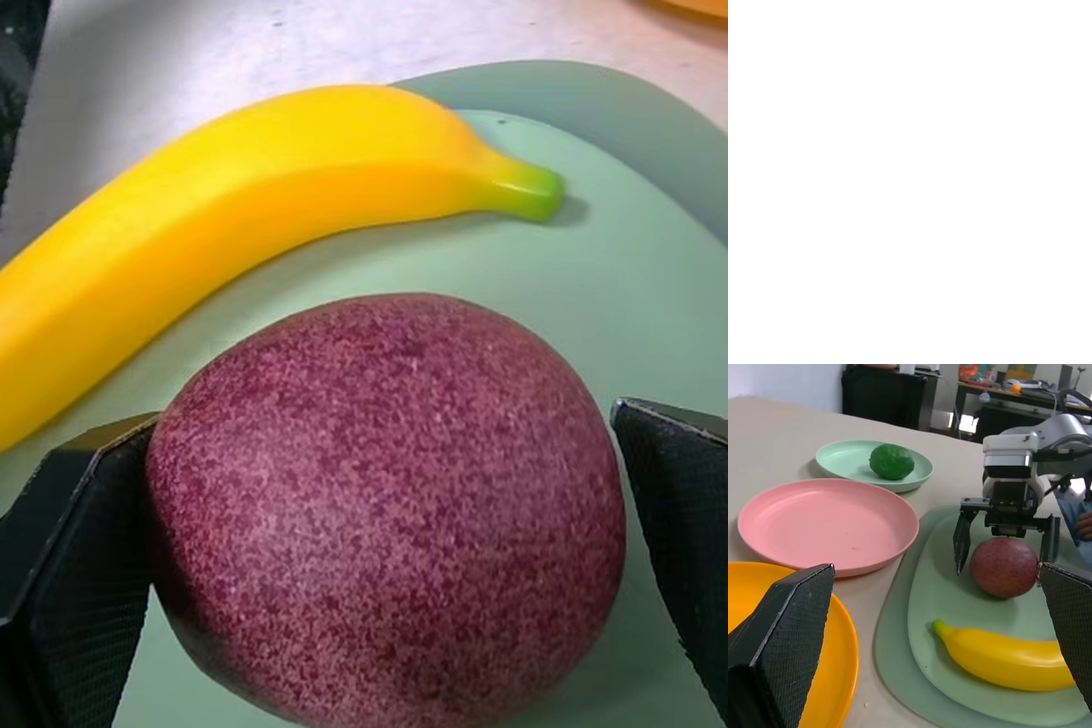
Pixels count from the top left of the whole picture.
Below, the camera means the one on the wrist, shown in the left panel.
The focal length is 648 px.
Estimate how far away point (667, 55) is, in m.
0.172
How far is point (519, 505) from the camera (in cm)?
6.7
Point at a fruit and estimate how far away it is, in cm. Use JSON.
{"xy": [383, 510], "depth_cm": 6.6}
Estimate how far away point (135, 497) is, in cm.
8.2
